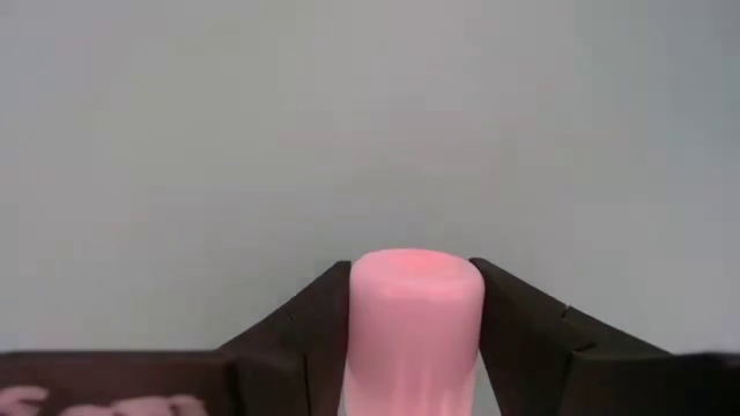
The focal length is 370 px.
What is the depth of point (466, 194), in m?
0.138
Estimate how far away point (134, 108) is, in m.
0.130
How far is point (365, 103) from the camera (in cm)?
13.8
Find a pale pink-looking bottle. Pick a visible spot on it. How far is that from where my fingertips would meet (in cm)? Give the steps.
Where the fingertips would meet: at (407, 273), depth: about 10.9 cm
Pale pink-looking bottle: at (414, 287), depth: about 8.3 cm
Forward = object depth - fingertip depth = 8.3 - 10.9 = -2.6 cm
Right of the fingertips: about -0.1 cm
Down from the fingertips: about -0.1 cm
Straight-line distance = sqrt(forward^2 + right^2 + down^2) = sqrt((-2.6)^2 + (-0.1)^2 + (-0.1)^2) = 2.6 cm
